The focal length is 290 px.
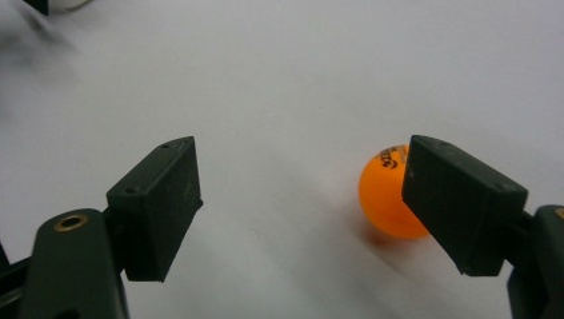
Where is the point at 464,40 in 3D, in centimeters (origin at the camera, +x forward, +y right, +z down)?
(19.7, 12.5, -8.1)

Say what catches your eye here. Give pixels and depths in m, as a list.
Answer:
- orange ball (388,200): 0.117 m

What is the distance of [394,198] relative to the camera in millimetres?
116

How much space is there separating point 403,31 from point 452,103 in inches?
2.92

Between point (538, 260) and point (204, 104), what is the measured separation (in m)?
0.190

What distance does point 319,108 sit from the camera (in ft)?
0.609

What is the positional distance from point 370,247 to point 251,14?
0.221 meters

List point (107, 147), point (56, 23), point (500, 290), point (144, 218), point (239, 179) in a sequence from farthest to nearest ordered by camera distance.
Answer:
point (56, 23)
point (107, 147)
point (239, 179)
point (500, 290)
point (144, 218)

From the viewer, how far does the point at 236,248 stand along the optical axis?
145 mm

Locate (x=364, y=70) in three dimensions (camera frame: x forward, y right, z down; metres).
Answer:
(0.197, 0.056, -0.061)

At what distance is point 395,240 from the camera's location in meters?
0.136

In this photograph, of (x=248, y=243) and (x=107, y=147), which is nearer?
(x=248, y=243)

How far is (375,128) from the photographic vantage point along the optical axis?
0.170 m

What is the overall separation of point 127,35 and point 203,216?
0.713 ft

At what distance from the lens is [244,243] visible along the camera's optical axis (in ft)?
0.478

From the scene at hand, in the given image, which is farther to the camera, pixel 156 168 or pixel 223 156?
pixel 223 156

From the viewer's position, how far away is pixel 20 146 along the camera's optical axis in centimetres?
21.4

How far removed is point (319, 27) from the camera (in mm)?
231
